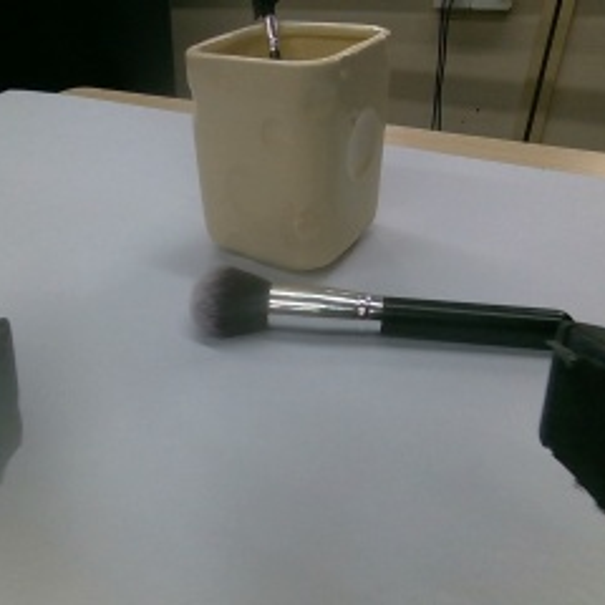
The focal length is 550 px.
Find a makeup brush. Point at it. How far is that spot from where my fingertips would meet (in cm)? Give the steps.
Where the fingertips would meet: at (271, 333), depth ≈ 11.2 cm
Makeup brush: at (243, 303), depth ≈ 24.6 cm
Ahead = object depth − fingertip depth = 24.6 − 11.2 = 13.4 cm
Right of the fingertips ≈ -0.2 cm
Down from the fingertips ≈ -0.6 cm
Total distance = √(ahead² + right² + down²) = √(13.4² + (-0.2)² + (-0.6)²) = 13.4 cm
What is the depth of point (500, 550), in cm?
16.3
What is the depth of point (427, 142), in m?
0.48
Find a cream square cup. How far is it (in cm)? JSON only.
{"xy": [291, 112], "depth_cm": 23.6}
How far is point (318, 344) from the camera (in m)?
0.25
